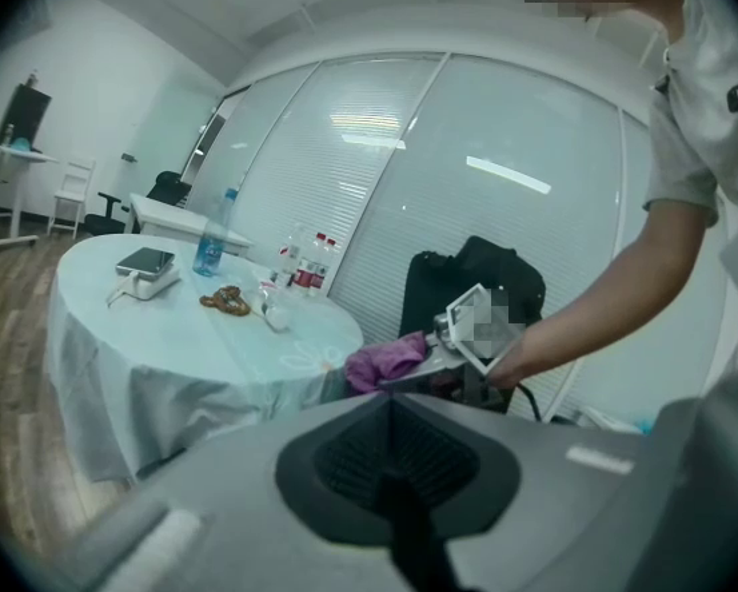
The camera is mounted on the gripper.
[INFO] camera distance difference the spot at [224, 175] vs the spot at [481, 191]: 0.711 m
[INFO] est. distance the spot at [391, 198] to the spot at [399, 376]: 0.841 m
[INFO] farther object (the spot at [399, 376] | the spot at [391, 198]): the spot at [391, 198]
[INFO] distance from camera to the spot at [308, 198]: 1.048 m
